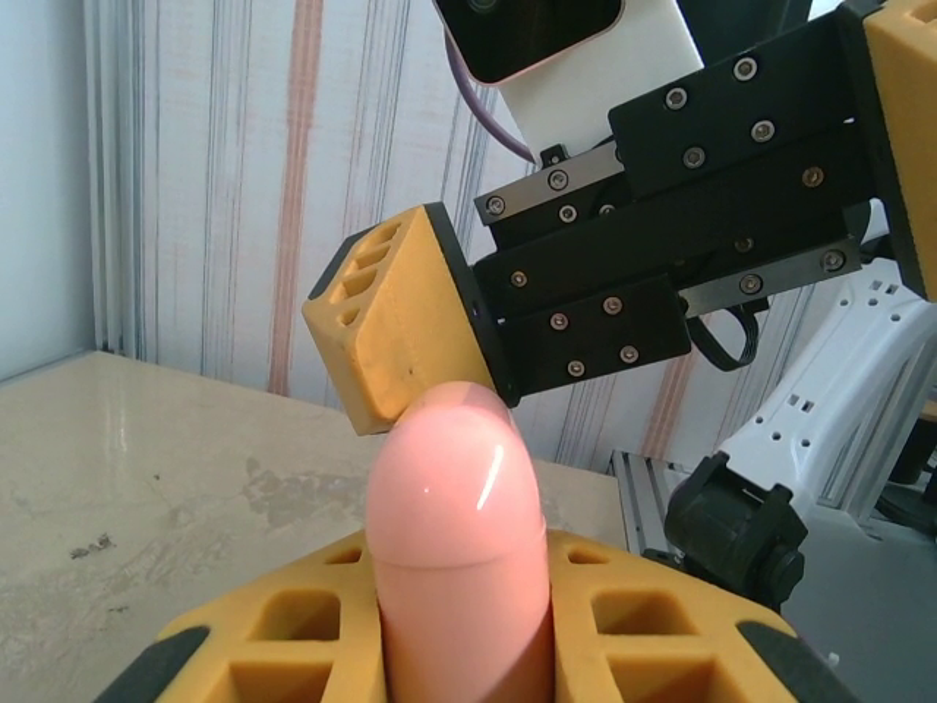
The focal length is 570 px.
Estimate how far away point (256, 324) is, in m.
0.796
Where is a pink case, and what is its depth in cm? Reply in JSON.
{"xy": [454, 523], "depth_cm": 6.1}
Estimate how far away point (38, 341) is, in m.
0.784
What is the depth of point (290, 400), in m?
0.734
